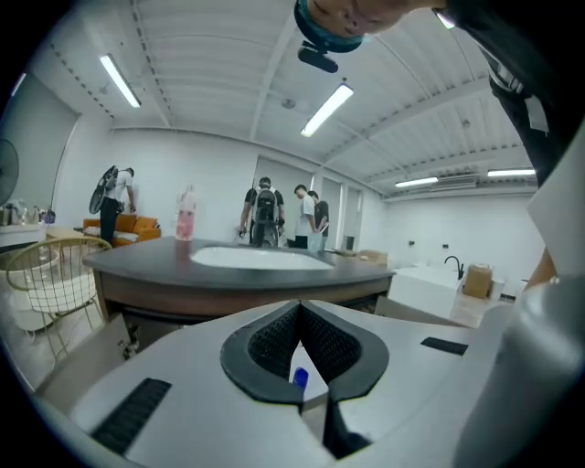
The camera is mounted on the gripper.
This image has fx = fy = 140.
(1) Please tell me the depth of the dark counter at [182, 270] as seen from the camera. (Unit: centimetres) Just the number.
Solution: 19
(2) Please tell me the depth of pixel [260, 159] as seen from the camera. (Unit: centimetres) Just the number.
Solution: 296
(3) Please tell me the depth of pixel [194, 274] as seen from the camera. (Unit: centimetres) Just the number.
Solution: 19
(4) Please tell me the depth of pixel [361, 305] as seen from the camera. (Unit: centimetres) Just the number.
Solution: 35
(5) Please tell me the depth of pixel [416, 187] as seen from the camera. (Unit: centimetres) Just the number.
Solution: 320
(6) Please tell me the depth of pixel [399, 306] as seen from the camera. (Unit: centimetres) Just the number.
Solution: 35
